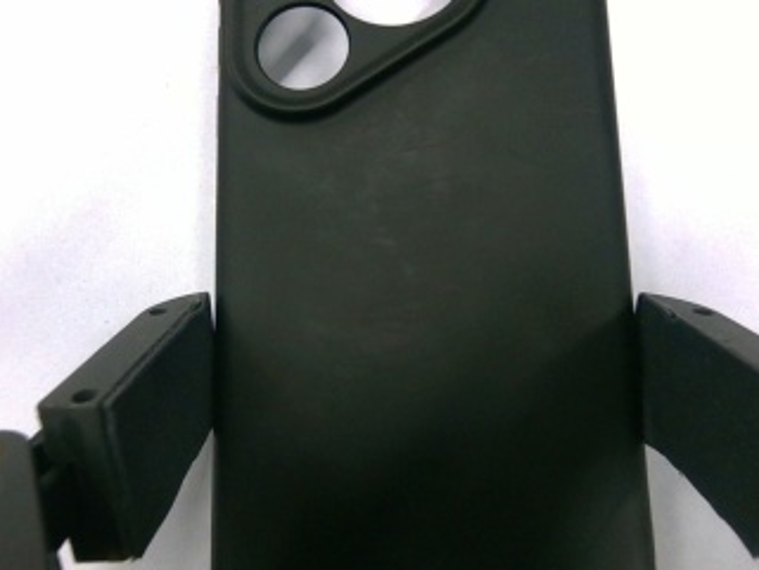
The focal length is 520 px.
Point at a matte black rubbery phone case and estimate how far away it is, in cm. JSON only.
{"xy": [430, 395], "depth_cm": 8.8}
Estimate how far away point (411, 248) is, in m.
0.090
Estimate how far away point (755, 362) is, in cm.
6.5
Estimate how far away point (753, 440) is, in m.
0.065
